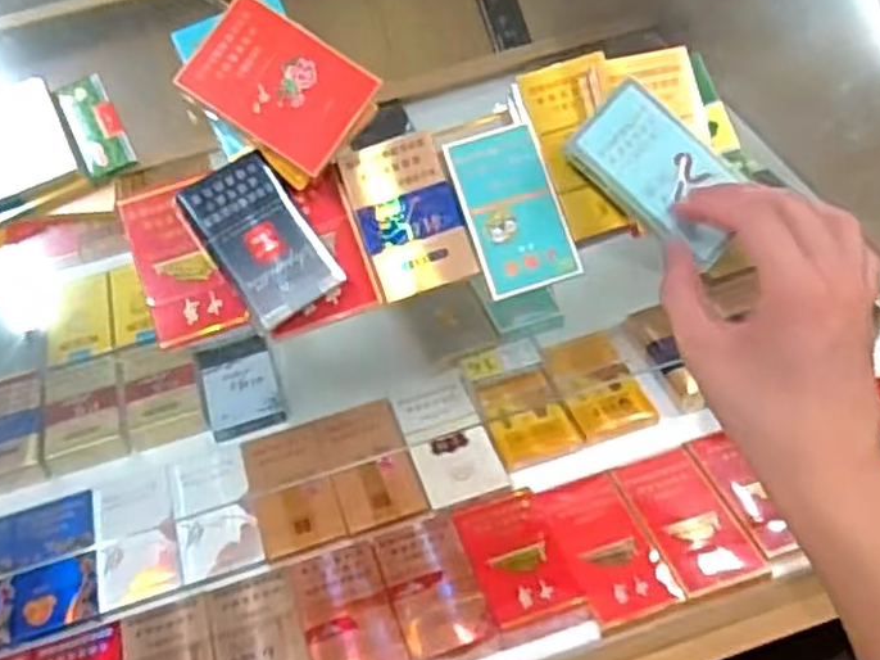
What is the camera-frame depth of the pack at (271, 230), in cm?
45.7
